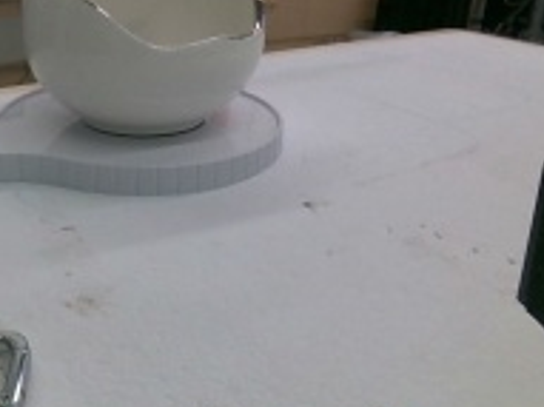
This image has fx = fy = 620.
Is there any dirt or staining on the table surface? Yes, there are small marks and stains on the table.
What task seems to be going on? Handling or placing a white bowl
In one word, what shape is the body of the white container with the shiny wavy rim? Round
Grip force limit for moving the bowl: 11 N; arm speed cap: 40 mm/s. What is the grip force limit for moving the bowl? 11 N
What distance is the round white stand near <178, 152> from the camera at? 31.6 cm
